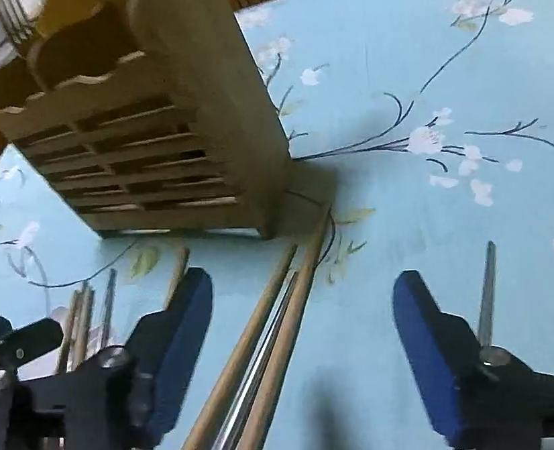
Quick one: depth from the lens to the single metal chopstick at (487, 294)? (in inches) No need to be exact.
I'd estimate 6 in.
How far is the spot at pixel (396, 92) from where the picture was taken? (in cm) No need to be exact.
It's roughly 25 cm from the lens.
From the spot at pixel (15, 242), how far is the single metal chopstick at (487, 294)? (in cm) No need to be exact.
Approximately 37 cm.
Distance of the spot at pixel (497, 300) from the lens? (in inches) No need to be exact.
The spot at pixel (497, 300) sits about 6 in away.
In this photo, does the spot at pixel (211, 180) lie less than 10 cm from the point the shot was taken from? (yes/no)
no
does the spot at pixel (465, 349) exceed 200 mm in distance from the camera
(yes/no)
no
